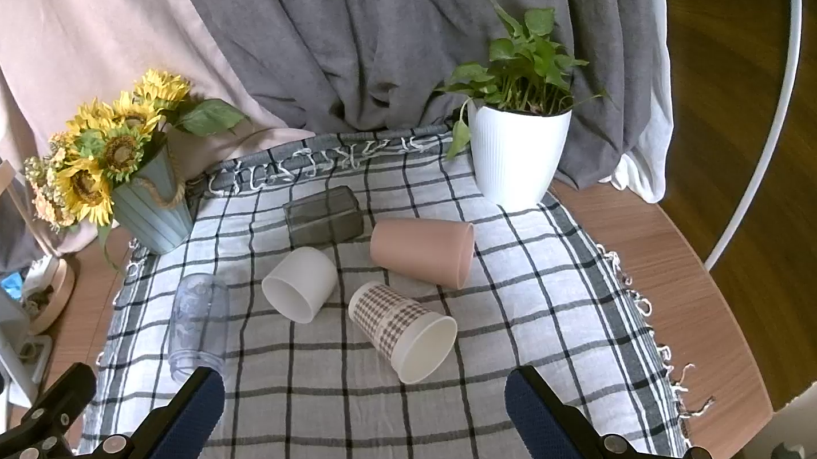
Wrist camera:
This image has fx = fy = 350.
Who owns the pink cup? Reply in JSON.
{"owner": null, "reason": "can't tell from the photo"}
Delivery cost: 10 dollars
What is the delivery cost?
The delivery cost is 10 dollars.
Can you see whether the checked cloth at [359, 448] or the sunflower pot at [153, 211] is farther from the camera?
the sunflower pot
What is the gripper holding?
Nothing
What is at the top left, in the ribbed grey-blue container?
Sunflowers
